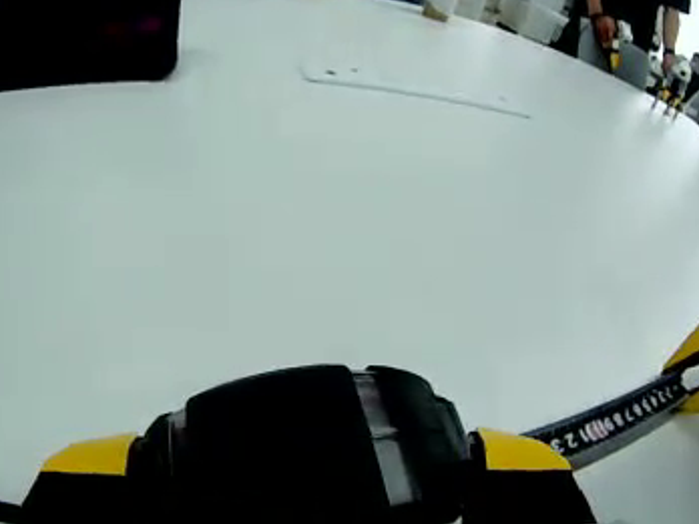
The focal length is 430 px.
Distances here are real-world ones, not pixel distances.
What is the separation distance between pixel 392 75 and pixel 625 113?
648 millimetres

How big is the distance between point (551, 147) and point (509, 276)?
0.270 m

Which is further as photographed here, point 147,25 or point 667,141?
point 667,141

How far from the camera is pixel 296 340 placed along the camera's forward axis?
0.193m

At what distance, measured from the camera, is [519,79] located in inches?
25.09

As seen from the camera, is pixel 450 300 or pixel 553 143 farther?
pixel 553 143

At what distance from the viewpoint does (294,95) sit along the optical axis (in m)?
0.371

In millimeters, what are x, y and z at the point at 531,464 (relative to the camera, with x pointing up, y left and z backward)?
(-48, -44, -87)

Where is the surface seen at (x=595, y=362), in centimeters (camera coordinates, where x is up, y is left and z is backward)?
(-6.3, -15.3, -22.6)

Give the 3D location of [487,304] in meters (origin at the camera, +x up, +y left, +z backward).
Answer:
(-0.025, -0.081, -0.240)

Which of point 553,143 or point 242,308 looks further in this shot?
point 553,143

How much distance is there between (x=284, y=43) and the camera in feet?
1.565

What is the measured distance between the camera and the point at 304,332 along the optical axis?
0.649ft

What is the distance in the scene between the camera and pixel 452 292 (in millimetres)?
239

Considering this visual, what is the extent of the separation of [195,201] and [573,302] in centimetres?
25.4

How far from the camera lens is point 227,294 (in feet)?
0.661

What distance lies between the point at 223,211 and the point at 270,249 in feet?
0.131

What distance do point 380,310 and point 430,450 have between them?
137 millimetres

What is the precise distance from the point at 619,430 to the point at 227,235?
245mm

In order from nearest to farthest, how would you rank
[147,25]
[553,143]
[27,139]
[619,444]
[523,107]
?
[619,444]
[27,139]
[147,25]
[553,143]
[523,107]

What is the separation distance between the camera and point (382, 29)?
638 mm

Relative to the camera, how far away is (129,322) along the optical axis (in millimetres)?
175

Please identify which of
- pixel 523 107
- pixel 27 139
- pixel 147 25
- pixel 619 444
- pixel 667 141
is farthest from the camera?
pixel 667 141
